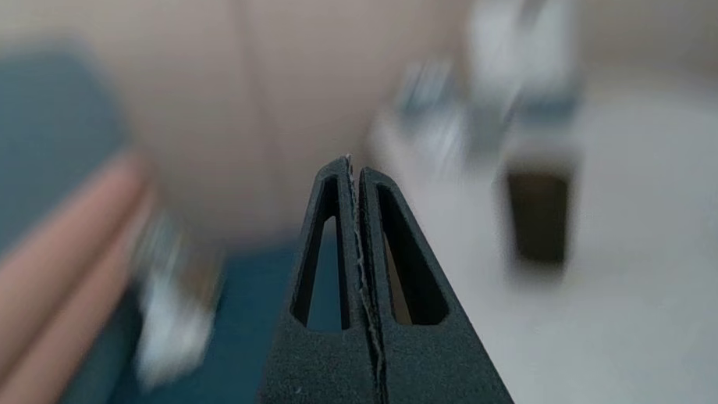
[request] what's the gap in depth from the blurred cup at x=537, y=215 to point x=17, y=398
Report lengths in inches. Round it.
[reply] 4 inches
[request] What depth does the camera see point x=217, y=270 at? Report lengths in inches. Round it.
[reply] 48 inches
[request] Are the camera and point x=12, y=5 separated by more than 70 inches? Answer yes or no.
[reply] No
